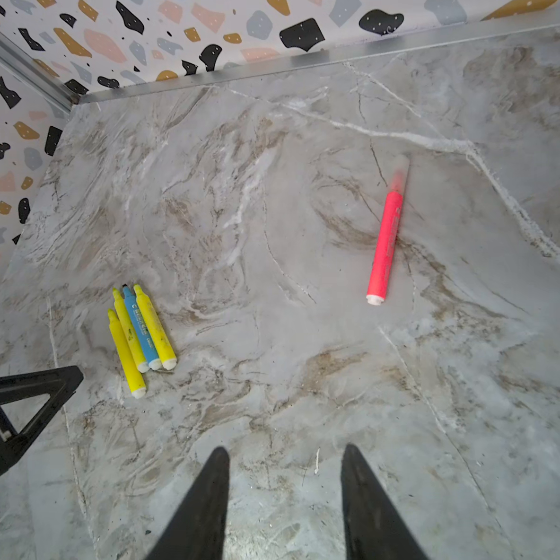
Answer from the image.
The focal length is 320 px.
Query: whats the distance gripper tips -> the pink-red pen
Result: ~22.1 cm.
